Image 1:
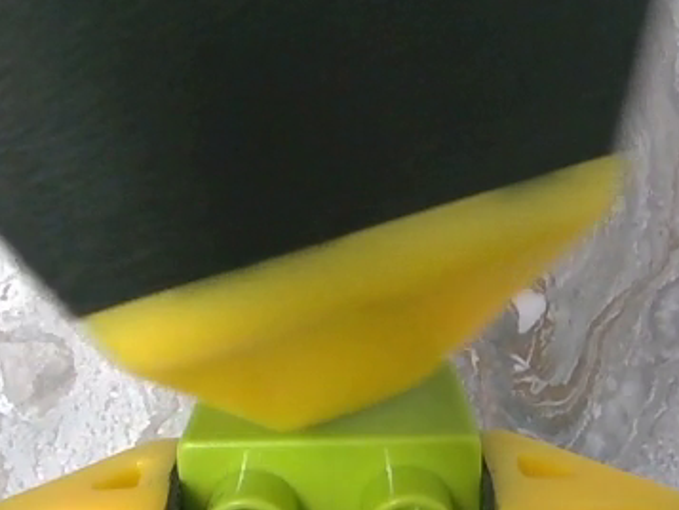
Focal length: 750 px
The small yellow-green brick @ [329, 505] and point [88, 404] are 9.8 in apart.
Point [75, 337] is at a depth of 12.1 in.
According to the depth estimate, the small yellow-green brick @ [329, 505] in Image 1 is 3.1 in from the camera.
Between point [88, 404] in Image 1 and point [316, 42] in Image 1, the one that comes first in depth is point [316, 42] in Image 1.
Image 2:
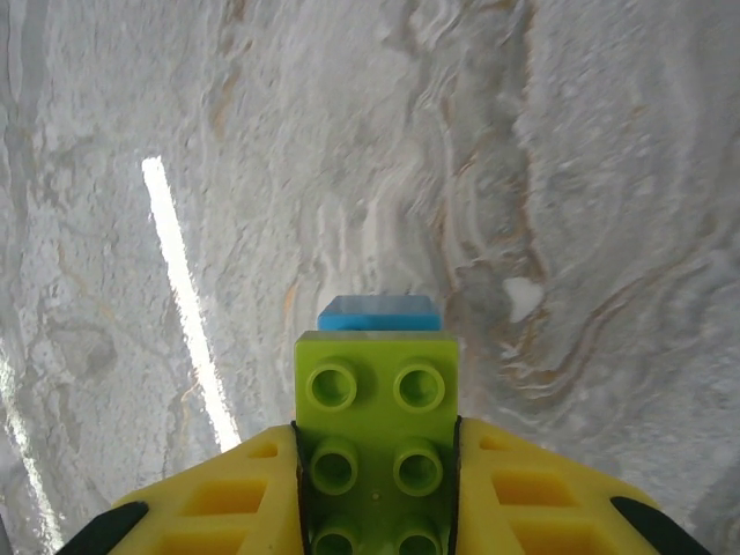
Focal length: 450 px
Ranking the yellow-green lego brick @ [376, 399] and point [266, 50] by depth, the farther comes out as point [266, 50].
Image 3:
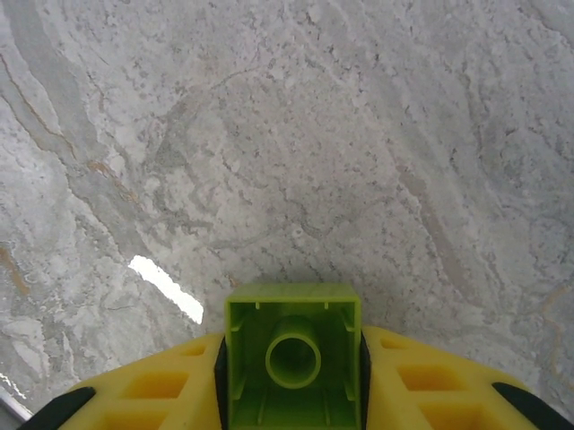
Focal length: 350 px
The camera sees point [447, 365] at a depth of 2.7 in.
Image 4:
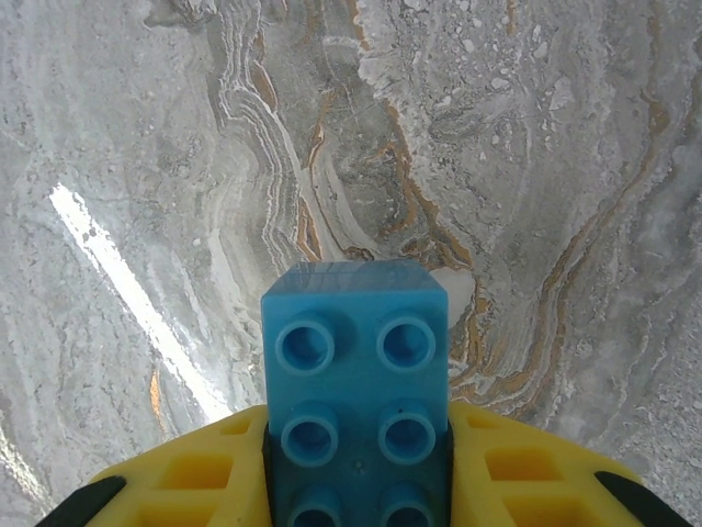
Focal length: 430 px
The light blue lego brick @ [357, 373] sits 3.0 in from the camera.
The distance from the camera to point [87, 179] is 5.7 in.
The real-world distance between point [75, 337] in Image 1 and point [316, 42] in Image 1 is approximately 11.4 in.
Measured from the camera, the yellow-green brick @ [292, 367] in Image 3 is 3.6 in away.
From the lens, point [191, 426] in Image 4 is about 6.2 in away.
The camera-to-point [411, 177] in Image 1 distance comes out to 1.9 in.
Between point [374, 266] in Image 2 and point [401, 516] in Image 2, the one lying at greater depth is point [374, 266] in Image 2.
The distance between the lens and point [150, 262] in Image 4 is 5.9 in.
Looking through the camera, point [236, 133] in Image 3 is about 4.2 in away.
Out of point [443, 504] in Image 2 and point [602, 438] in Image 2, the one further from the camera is point [602, 438] in Image 2.
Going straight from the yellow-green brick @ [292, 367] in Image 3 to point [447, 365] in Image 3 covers 1.5 in.
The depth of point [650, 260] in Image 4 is 5.9 in.
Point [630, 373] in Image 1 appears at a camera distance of 14.3 in.
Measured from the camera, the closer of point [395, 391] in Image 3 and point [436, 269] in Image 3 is point [395, 391] in Image 3.
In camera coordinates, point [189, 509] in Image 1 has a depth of 3.2 in.
